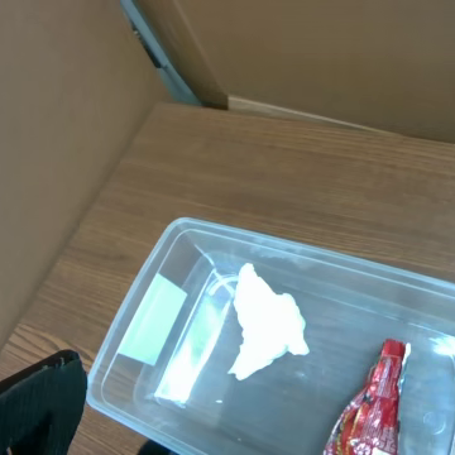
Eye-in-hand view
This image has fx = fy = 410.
Measured from the fingertips, the white tissue wad is 30.3 centimeters away.
Measured from the fingertips, the red snack wrapper is 29.4 centimeters away.
